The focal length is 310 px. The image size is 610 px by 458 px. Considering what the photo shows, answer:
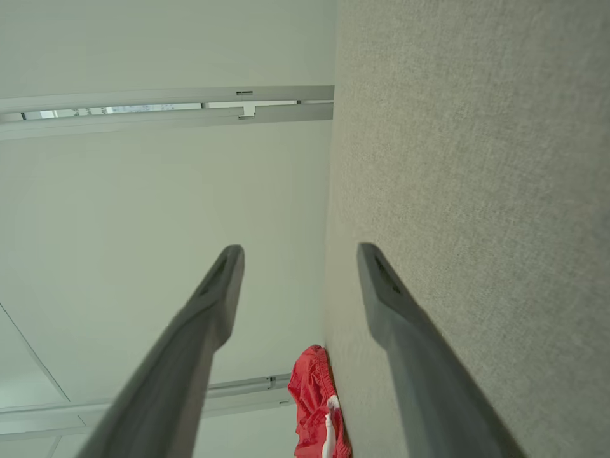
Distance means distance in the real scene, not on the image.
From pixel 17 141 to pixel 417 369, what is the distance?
3.031ft

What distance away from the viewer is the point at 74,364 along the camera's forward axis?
102.5cm

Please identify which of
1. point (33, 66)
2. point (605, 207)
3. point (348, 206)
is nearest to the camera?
point (605, 207)

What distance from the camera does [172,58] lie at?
24.88 inches

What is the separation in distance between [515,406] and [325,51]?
70.3 centimetres

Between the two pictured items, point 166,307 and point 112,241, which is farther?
point 166,307

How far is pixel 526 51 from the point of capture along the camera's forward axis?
12.9 centimetres

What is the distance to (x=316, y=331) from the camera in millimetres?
1124

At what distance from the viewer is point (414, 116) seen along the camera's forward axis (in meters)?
0.210

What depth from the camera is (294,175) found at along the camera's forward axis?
2.664 feet

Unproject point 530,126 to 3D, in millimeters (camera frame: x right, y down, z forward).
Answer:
(94, -43, 133)

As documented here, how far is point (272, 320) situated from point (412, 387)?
3.427 ft

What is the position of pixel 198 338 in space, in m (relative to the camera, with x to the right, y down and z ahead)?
(-0.026, 0.027, 0.076)

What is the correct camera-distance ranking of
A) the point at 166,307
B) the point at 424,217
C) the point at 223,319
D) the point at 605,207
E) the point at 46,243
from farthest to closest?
the point at 166,307, the point at 46,243, the point at 424,217, the point at 605,207, the point at 223,319

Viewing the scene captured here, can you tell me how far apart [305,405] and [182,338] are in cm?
59.9

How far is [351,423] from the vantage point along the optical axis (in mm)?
454

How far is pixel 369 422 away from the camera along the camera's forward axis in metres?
0.367

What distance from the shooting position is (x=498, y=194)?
0.499 ft

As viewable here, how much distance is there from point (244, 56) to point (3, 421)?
1.566 m

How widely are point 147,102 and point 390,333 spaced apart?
755 millimetres

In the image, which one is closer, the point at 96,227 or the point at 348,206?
the point at 348,206

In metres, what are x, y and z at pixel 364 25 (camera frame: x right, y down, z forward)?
(0.052, -0.180, 0.276)

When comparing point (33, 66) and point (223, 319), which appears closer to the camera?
point (223, 319)
